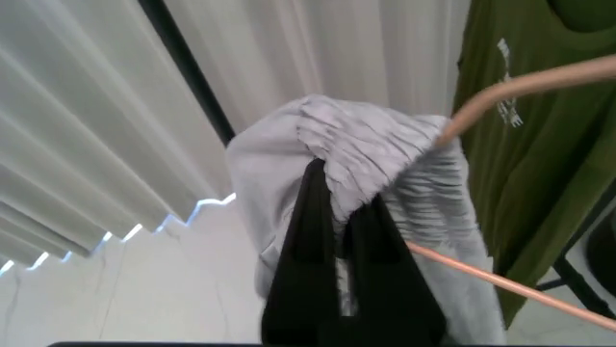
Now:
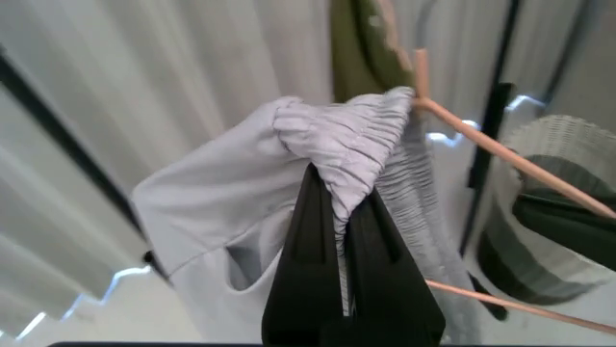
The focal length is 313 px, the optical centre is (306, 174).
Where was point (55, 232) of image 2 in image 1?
[152, 156]
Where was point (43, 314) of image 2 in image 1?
[140, 226]
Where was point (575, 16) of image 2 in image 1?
out of view
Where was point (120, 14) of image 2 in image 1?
out of view
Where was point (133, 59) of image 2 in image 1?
out of view
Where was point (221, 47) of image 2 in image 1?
out of view
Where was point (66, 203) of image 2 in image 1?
[163, 131]
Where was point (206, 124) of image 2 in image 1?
[298, 65]
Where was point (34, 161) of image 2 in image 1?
[139, 88]
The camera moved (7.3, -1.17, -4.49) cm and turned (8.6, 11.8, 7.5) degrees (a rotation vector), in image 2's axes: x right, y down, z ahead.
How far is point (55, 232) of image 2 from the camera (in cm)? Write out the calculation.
Same point in image 1: (152, 156)
Lens distortion: small
With the camera's turn undone = (152, 156) rotated by (-8.6, -11.8, -7.5) degrees = (62, 232)
Shift in x = 62 - 55 = 7 px, too small to triangulate
Estimated depth: about 113.9 cm
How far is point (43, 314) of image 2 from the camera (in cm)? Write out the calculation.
Same point in image 1: (140, 226)
Lens distortion: small
With the camera's turn undone = (140, 226) rotated by (-8.6, -11.8, -7.5) degrees = (49, 319)
Shift in x = 49 - 43 = 6 px, too small to triangulate
Estimated depth: about 132.1 cm
